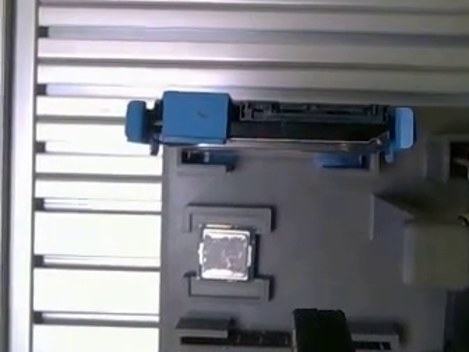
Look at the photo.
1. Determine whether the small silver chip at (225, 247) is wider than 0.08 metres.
no
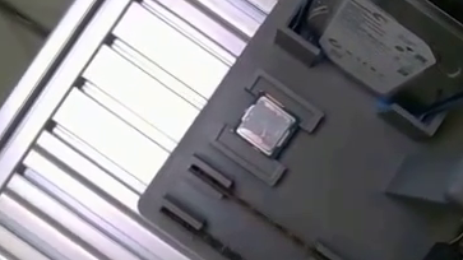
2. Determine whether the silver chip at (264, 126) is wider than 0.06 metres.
no
